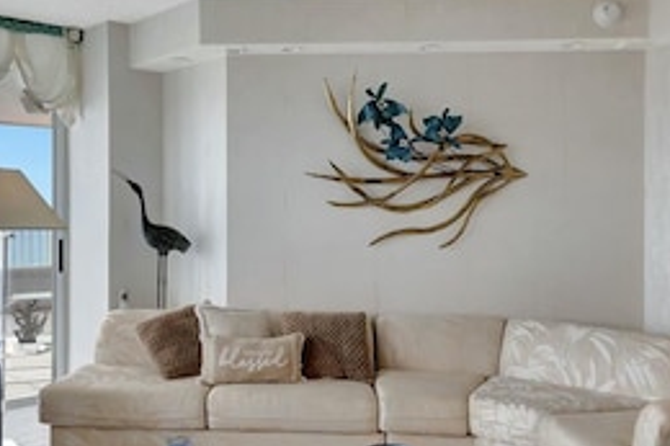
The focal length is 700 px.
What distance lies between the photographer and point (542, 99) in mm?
4057

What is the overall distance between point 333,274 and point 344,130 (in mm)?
844

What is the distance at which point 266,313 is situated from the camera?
12.0ft

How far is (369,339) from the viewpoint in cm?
365

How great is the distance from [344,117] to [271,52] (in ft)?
1.85

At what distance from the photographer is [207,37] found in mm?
3857

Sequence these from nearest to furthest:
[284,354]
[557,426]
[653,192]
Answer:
1. [557,426]
2. [284,354]
3. [653,192]

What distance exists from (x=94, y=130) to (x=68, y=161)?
1.10 feet

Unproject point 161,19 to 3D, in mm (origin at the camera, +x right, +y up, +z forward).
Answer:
(-1075, 1232, 4185)

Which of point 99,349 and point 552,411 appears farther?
point 99,349

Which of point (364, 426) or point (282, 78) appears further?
point (282, 78)

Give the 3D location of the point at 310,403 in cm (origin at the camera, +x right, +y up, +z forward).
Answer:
(-13, -84, 321)

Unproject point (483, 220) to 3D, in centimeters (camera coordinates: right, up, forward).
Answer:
(82, 1, 406)

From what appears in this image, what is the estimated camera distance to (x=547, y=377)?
3.48m

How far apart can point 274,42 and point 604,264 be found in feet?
7.30

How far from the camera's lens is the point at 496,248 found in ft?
13.3

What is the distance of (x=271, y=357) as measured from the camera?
337cm

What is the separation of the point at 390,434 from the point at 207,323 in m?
1.09

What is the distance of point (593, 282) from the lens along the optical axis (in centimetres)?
404

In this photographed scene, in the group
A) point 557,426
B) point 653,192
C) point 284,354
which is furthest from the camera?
point 653,192

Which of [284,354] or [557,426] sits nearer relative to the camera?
[557,426]

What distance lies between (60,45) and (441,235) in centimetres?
268

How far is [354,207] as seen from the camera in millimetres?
4078
